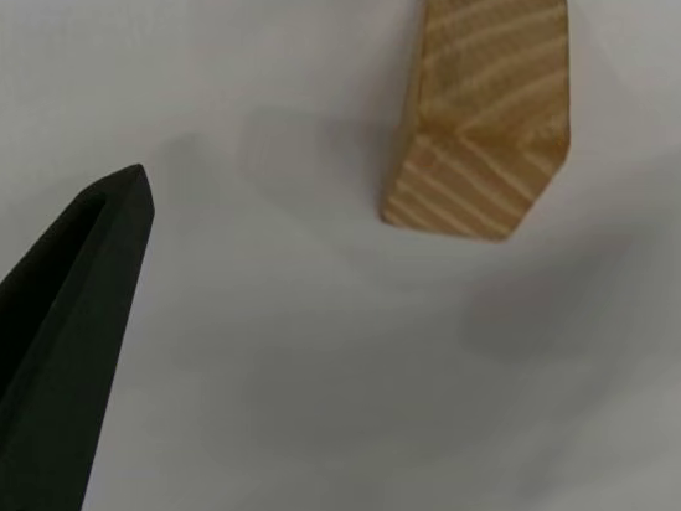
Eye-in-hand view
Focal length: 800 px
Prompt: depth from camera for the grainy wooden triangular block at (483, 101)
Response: roughly 4.9 inches

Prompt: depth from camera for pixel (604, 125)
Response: roughly 5.8 inches

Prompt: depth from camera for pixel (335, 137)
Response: roughly 5.9 inches

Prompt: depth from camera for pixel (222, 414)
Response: roughly 6.7 inches

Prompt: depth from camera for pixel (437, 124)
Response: roughly 4.9 inches

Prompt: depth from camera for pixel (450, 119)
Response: roughly 4.9 inches

